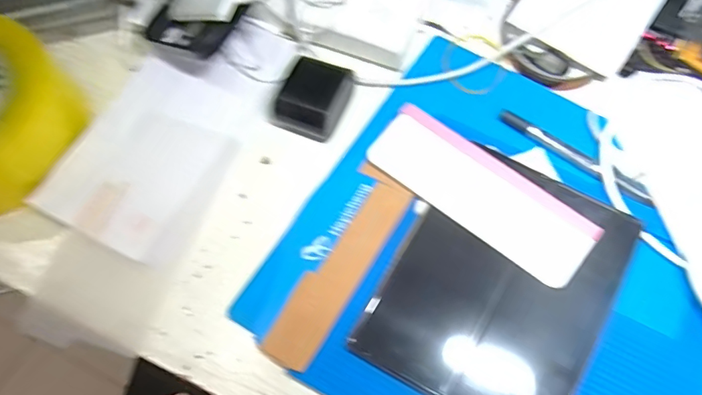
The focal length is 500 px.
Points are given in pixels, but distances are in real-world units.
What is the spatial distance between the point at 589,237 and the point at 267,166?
21.9 centimetres

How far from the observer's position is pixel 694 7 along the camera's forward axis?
1.080 ft

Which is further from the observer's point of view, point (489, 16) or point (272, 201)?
point (489, 16)

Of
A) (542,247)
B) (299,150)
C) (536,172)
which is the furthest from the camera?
(299,150)

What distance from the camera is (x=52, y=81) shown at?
0.351 m

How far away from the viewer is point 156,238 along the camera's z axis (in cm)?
33.5

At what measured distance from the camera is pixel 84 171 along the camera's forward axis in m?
0.356

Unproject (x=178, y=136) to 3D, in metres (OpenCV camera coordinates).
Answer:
(-0.115, -0.040, 0.367)

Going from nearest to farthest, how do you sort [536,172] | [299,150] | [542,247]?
1. [542,247]
2. [536,172]
3. [299,150]

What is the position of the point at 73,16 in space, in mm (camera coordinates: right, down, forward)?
(-201, -132, 416)

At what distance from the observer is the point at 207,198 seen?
13.80 inches

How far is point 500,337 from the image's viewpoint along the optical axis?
0.278m

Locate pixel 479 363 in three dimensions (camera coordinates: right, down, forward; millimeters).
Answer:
(74, 95, 274)

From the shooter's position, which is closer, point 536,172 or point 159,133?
point 536,172

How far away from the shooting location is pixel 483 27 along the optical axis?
38.4cm

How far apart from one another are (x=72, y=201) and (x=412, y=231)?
0.218 m

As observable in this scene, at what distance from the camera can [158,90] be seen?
15.05 inches

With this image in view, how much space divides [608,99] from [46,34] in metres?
0.417

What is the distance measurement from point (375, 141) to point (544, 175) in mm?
115

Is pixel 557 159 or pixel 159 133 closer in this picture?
pixel 557 159

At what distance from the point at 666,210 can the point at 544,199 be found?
0.078m

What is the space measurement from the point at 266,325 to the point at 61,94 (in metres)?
0.202

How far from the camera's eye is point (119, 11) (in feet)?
1.311
